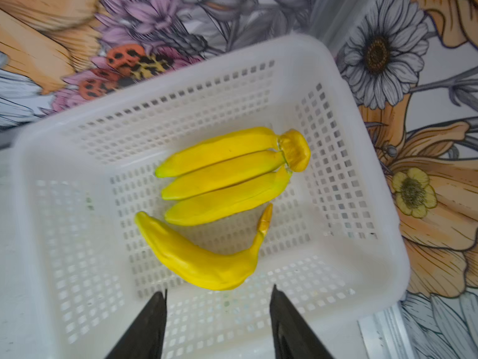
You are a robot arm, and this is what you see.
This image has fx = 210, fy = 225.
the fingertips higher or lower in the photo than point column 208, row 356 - Higher
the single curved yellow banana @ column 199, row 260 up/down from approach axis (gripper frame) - 10.0 centimeters down
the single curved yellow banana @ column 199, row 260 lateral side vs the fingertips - Left
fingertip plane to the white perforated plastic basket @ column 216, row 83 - 21.1 centimeters
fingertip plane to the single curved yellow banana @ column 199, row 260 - 11.9 centimeters
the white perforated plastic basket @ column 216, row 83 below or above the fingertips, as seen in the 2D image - Above
